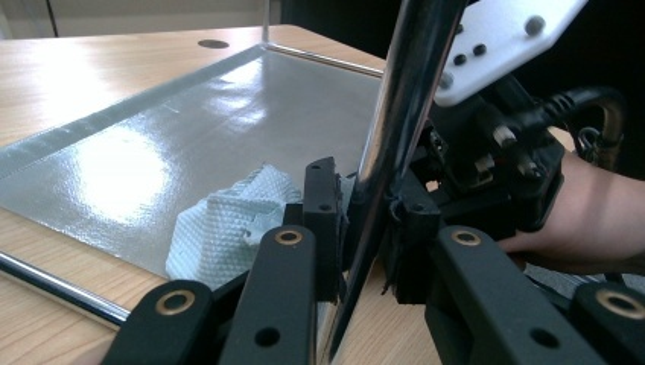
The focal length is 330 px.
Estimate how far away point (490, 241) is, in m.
0.073
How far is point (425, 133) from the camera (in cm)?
17.7
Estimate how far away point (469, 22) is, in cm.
12.5
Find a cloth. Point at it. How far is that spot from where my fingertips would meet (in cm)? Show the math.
Where the fingertips would meet: pixel (350, 204), depth ≈ 11.4 cm
Cloth: pixel (222, 225), depth ≈ 16.6 cm
Forward = object depth − fingertip depth = 16.6 − 11.4 = 5.2 cm
Right of the fingertips ≈ -5.9 cm
Down from the fingertips ≈ 1.4 cm
Straight-line distance = √(forward² + right² + down²) = √(5.2² + (-5.9)² + 1.4²) = 8.0 cm
